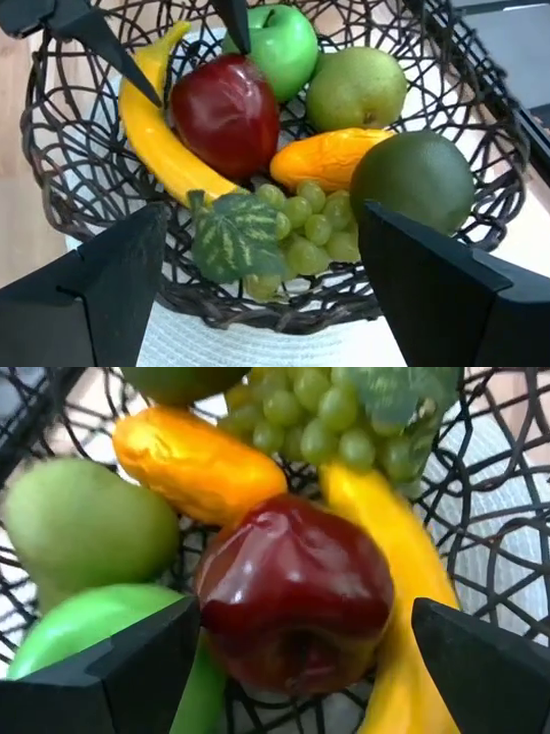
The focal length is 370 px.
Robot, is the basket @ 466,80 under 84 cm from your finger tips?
Yes

